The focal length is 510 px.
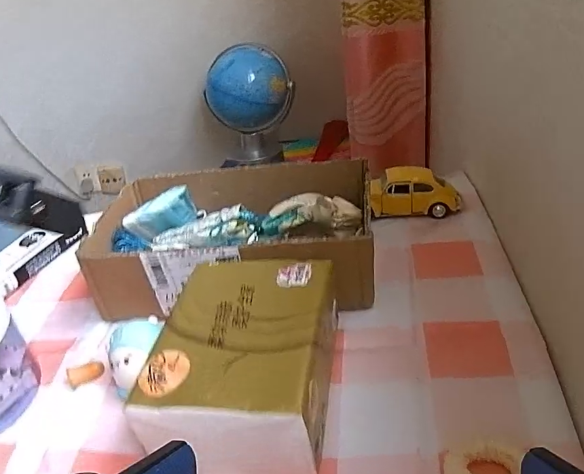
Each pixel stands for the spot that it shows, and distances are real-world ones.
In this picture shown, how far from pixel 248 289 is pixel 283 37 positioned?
3.569 feet

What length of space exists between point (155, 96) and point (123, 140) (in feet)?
0.56

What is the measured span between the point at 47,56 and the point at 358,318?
1356 millimetres

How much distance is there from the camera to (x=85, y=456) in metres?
0.28

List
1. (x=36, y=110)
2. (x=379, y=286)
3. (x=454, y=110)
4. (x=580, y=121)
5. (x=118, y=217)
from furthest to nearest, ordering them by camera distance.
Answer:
(x=36, y=110), (x=454, y=110), (x=118, y=217), (x=379, y=286), (x=580, y=121)

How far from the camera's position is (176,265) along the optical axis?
36.2 cm

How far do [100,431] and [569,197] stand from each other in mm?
333

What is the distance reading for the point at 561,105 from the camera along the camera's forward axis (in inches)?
11.13

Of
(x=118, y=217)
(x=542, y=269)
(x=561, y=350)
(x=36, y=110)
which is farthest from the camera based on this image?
(x=36, y=110)

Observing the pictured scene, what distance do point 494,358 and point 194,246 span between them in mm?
220

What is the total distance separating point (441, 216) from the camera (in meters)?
0.49

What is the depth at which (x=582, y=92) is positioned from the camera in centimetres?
24.9

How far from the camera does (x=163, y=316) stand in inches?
15.40

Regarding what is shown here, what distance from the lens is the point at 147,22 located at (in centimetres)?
124.6

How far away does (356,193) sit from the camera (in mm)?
458

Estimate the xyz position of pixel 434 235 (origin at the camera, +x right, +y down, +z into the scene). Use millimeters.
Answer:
(129, -3, 451)

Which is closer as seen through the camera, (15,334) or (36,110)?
(15,334)

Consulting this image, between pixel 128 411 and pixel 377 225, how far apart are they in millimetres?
315

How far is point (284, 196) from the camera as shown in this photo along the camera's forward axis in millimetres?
469

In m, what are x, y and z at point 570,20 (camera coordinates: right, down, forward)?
(0.159, -0.140, 0.254)

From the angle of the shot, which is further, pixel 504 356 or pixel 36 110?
pixel 36 110

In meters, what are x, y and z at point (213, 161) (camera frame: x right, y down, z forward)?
(-0.224, -0.218, 1.423)

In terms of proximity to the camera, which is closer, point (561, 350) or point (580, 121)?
point (580, 121)
